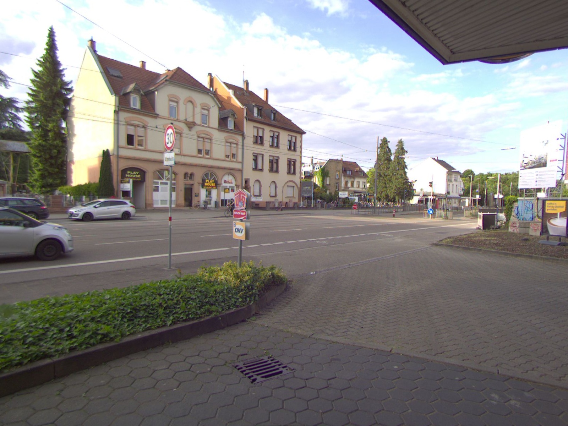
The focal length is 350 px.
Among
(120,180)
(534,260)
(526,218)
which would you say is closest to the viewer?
(534,260)

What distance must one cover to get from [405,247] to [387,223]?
12183mm

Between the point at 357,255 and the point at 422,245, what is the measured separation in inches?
144

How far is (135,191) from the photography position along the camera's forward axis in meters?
36.6

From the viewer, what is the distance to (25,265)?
27.4 ft

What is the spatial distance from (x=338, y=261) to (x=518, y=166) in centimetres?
1500

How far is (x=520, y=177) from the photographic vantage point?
61.9ft

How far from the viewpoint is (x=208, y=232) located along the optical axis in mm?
15987

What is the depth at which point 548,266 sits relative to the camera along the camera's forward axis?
849cm

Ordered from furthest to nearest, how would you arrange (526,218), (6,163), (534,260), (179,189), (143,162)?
(6,163) > (179,189) > (143,162) > (526,218) > (534,260)

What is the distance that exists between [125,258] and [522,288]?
31.0 ft

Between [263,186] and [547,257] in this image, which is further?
[263,186]

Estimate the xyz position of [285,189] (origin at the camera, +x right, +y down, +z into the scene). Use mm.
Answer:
(165, -3335, 51777)

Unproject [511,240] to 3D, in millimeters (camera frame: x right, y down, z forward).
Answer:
(7996, 946, 12246)

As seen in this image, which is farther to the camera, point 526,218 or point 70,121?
point 70,121

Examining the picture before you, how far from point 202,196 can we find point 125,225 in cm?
2271

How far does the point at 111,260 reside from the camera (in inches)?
378

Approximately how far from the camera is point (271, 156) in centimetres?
4905

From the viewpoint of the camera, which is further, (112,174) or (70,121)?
(70,121)

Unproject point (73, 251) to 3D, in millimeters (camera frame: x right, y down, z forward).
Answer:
(-6279, 1113, 10446)

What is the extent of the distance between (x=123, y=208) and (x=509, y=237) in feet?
79.1

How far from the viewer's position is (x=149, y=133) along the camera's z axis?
116 feet

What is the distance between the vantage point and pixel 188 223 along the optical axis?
2004 centimetres
